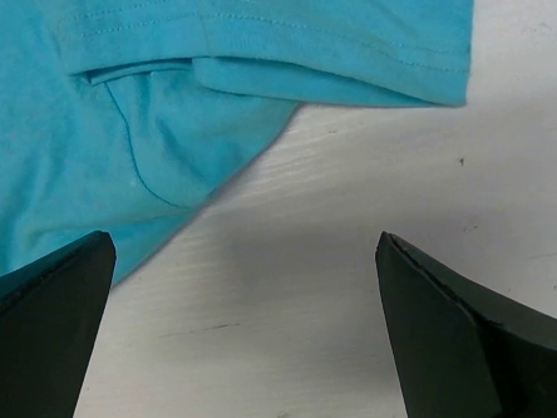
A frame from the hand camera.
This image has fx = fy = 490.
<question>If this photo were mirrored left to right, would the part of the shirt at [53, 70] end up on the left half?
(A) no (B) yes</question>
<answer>(A)</answer>
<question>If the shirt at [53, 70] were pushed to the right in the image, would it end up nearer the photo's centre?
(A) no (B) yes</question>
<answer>(B)</answer>
